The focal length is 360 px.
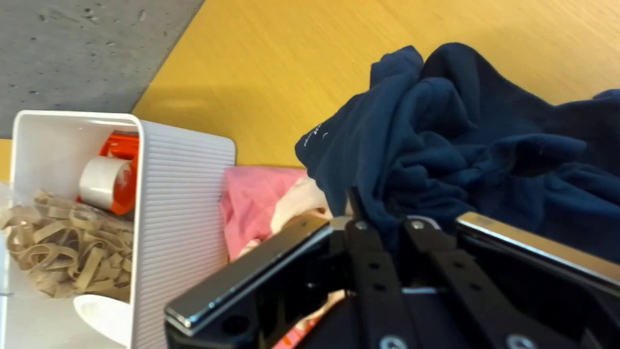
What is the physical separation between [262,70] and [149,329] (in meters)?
0.352

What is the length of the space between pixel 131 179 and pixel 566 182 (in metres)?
0.556

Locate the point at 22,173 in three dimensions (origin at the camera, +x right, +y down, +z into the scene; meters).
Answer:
(-0.409, -0.003, 0.506)

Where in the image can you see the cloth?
[436,146]

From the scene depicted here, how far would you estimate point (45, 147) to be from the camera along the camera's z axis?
0.526 metres

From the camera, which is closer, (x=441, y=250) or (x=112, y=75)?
(x=441, y=250)

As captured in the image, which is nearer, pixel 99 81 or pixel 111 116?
pixel 111 116

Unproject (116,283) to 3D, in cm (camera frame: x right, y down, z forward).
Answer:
(-26.4, 14.8, 48.6)

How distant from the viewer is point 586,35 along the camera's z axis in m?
0.311

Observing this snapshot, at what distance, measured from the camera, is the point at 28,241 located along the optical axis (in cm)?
46.3

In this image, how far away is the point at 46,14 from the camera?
43.4 centimetres

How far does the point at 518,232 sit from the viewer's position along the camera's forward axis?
0.383 feet

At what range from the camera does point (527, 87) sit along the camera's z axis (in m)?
0.331

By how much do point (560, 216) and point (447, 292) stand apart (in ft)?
0.744

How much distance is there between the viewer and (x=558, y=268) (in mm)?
102

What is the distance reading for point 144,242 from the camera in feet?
1.264

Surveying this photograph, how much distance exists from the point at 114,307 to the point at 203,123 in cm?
27.7

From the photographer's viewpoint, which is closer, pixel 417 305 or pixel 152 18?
pixel 417 305
